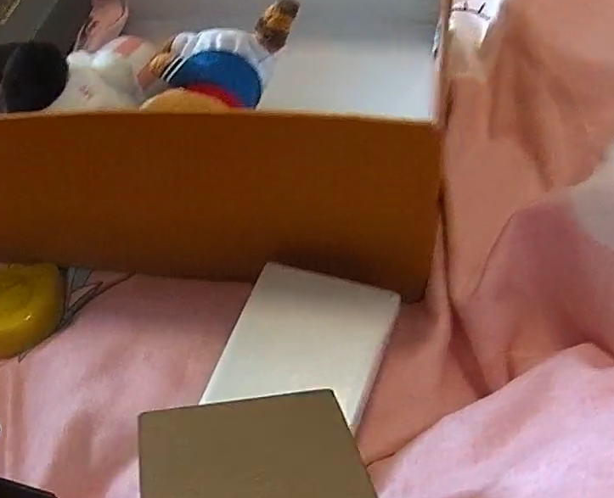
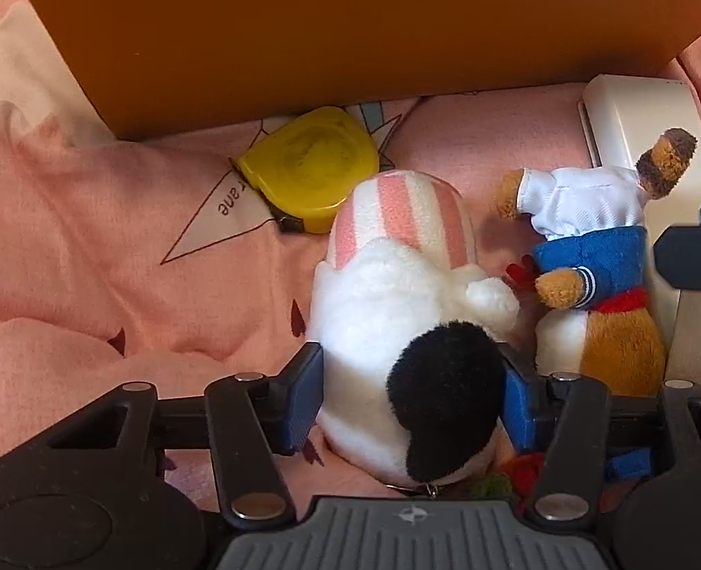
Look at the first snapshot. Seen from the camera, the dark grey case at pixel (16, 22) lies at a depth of 33 cm.
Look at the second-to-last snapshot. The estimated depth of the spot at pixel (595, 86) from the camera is 28 cm.
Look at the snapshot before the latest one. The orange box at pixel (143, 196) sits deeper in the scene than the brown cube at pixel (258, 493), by 13 cm.
